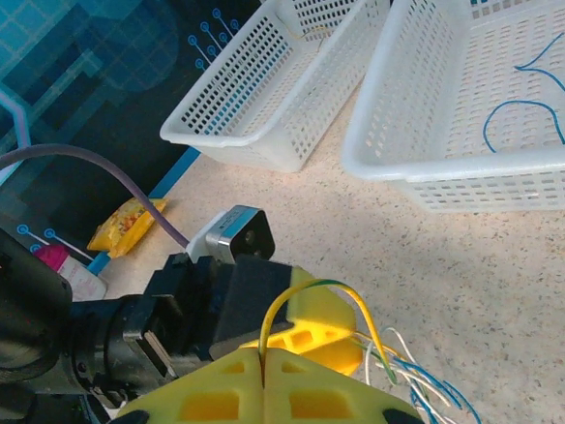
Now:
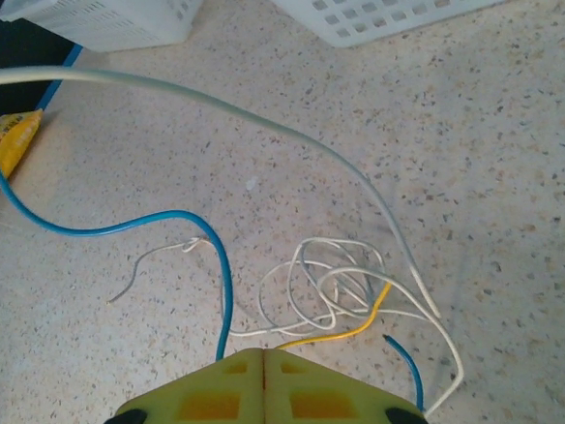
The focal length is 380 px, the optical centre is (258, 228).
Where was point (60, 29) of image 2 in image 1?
[204, 150]
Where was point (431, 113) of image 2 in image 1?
[494, 272]
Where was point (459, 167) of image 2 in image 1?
[512, 313]
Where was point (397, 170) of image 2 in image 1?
[469, 307]
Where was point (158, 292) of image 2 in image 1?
hidden
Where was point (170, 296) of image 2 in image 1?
hidden
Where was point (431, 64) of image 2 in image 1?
[494, 238]
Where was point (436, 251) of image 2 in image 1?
[497, 366]
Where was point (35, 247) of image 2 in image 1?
hidden
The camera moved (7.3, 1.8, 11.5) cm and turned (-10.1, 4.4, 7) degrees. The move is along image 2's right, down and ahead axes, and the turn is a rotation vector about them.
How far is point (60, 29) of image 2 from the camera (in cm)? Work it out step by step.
Same point in image 1: (204, 150)
Lens distortion: small
Without the rotation = (204, 150) rotated by (10.1, -4.4, -7) degrees = (156, 85)
Disparity in x = 156 - 60 = 96 px
Pixels from centre = 156 - 258 = -102 px
Depth = (focal length · move right - pixels from centre · move ahead) / disparity = (380 · 7.3 - (-102) · 11.5) / 96 = (2774 - (-1173)) / 96 = 3947 / 96 = 41.1 cm
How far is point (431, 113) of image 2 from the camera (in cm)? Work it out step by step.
Same point in image 1: (494, 272)
Lens distortion: small
Without the rotation = (494, 272) rotated by (10.1, -4.4, -7) degrees = (455, 178)
Disparity in y = 178 - 113 = 65 px
Pixels from centre = 178 - 228 = -50 px
Depth = (focal length · move down - pixels from centre · move ahead) / disparity = (380 · 1.8 - (-50) · 11.5) / 65 = (684 - (-575)) / 65 = 1259 / 65 = 19.4 cm
